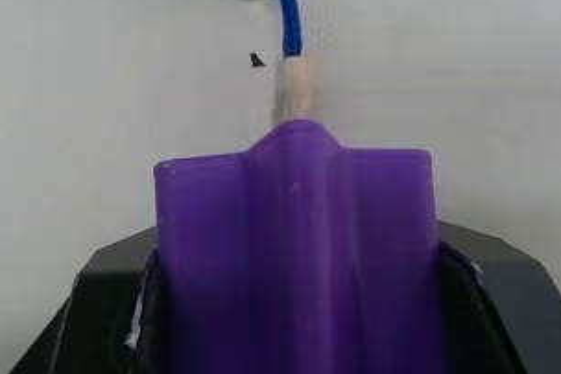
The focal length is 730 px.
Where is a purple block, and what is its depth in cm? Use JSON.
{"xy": [299, 242], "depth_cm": 7.6}
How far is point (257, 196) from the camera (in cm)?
8.0
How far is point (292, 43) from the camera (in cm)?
10.6
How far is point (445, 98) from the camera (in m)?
0.104
